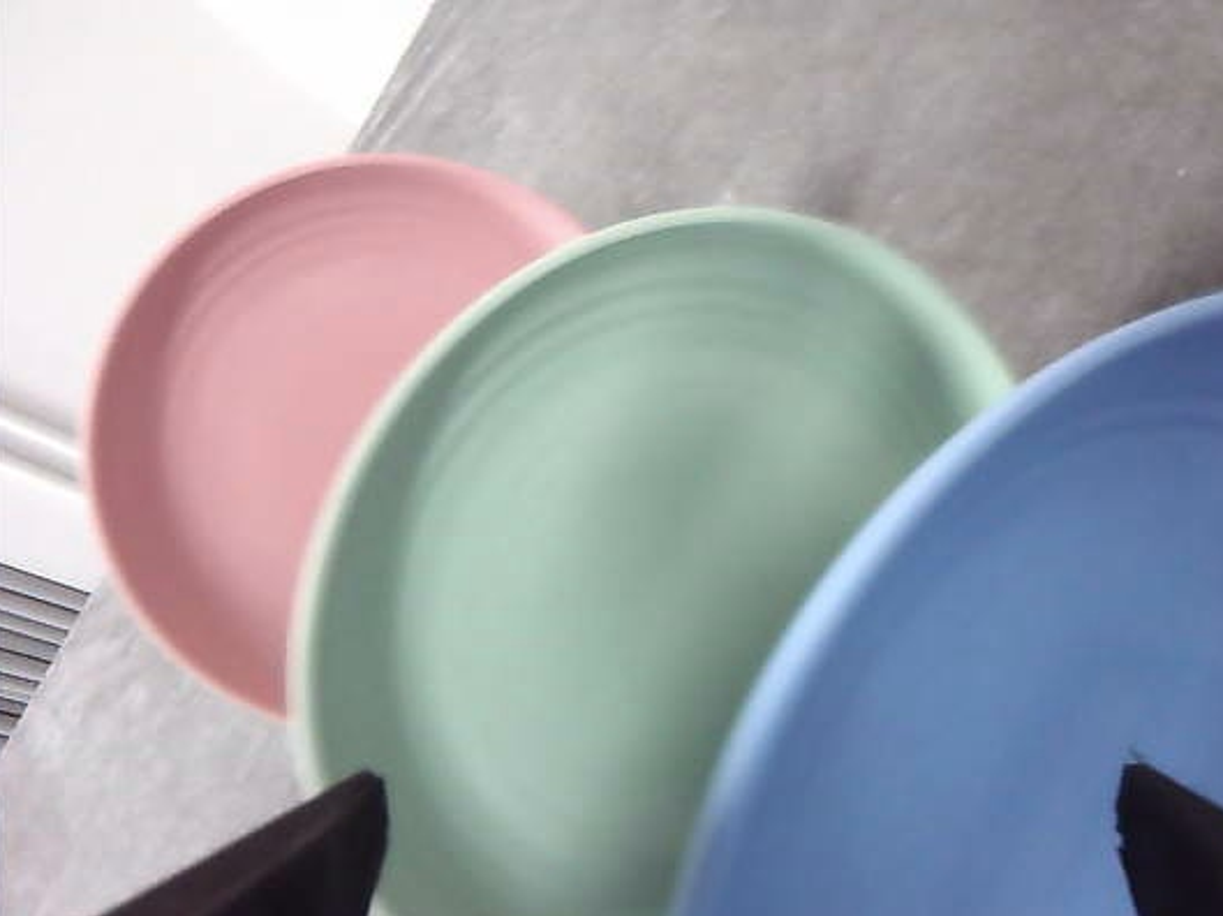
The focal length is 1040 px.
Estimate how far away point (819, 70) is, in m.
0.488
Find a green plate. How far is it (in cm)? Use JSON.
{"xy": [572, 600], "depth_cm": 24.6}
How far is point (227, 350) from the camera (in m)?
0.349
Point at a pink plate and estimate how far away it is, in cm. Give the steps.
Pixel: (269, 396)
Endpoints: (139, 615), (419, 158)
Apparent size = √((419 − 139)² + (615 − 158)²) = 536 px
Actual size ≈ 17.2 cm
Depth = focal length × actual size ÷ apparent size = 1040 × 17.2 ÷ 536 = 33.4 cm
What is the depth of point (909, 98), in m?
0.443
